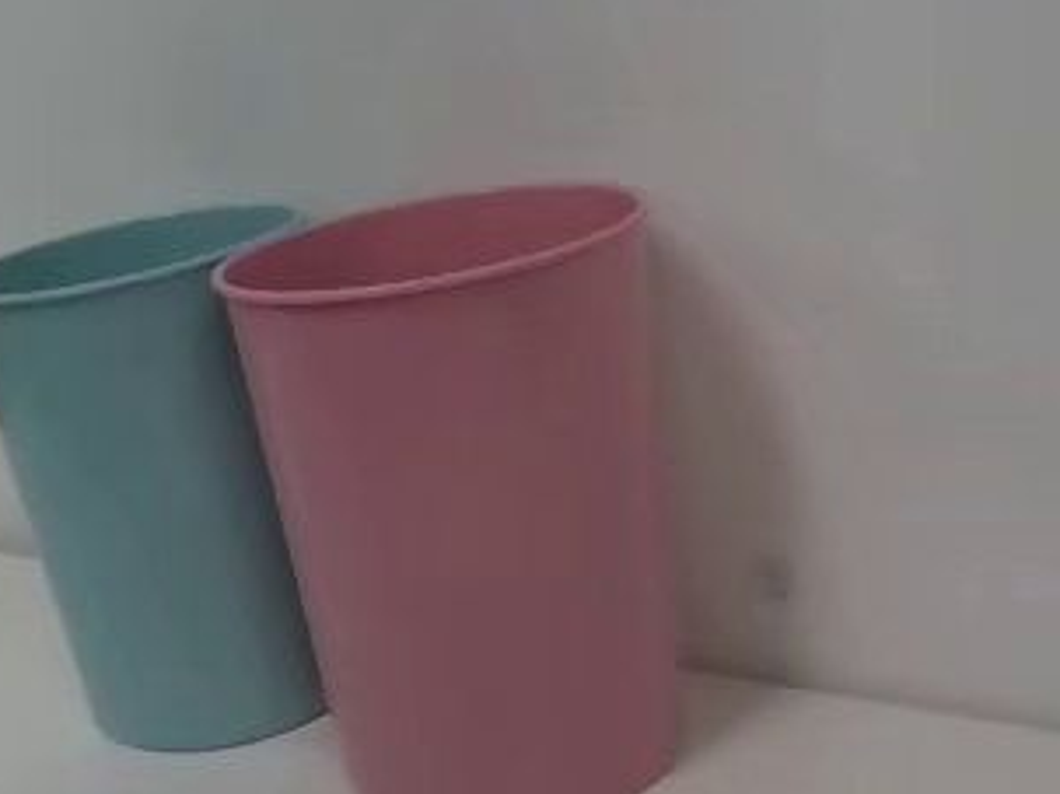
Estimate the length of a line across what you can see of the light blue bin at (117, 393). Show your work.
Real size ≈ 26.0 cm
Opposite edges: (122, 226), (149, 747)
Apparent size = sqrt((149 - 122)^2 + (747 - 226)^2) = 522 px
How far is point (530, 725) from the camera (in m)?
0.521
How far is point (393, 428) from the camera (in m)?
0.474
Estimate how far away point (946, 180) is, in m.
0.476
